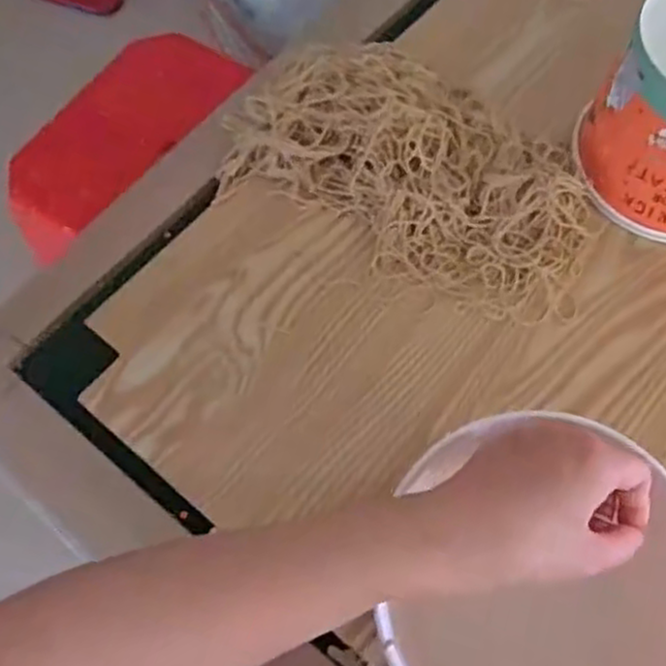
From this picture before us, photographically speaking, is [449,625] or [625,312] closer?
[449,625]

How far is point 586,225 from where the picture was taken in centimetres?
56.0

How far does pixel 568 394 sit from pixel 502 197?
0.159 meters

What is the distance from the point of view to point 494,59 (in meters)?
0.620

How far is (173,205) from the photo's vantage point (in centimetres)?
63.0

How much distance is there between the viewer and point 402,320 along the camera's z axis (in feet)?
1.817

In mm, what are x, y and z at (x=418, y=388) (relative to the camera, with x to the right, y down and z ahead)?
(62, 39, 534)

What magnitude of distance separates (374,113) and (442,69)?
100 mm

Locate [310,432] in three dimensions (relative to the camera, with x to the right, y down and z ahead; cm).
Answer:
(-1.4, 7.0, 53.9)

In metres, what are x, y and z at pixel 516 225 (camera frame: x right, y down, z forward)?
(0.143, -0.084, 0.563)

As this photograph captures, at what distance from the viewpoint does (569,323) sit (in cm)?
54.0

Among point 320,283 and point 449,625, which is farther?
point 320,283

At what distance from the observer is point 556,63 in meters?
0.620

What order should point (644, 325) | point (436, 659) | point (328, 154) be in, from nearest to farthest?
point (436, 659)
point (644, 325)
point (328, 154)

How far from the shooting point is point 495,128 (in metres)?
0.570

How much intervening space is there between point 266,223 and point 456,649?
0.337 m

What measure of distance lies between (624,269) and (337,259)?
223 mm

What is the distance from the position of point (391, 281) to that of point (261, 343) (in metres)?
0.107

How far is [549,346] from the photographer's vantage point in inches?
21.14

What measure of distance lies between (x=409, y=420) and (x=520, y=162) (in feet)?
0.722

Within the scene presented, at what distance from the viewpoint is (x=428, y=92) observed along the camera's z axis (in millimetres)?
573

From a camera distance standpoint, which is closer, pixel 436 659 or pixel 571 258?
pixel 436 659

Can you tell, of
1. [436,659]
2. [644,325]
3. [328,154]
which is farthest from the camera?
[328,154]
